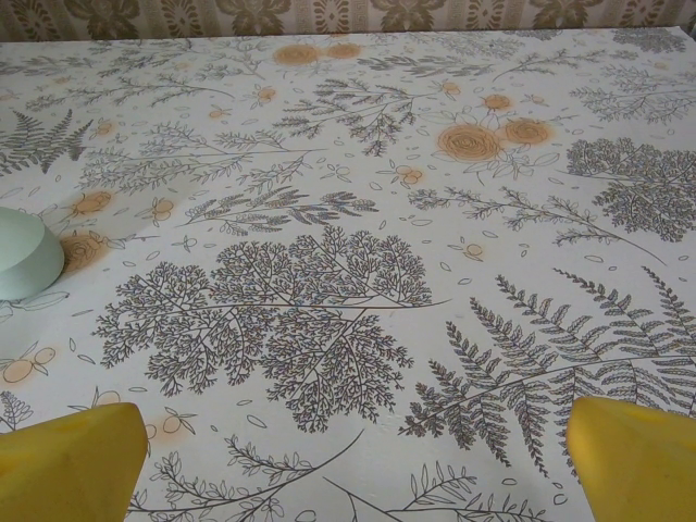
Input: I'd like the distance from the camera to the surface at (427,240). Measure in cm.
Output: 22.3 cm or so.
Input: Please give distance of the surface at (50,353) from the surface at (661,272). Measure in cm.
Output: They're about 28.8 cm apart.
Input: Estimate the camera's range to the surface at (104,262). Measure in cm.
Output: 22.0 cm, roughly.
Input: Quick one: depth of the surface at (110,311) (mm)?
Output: Depth: 200 mm.
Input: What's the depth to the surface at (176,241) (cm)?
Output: It's about 22.7 cm away.
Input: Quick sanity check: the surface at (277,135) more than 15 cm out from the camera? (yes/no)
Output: Yes
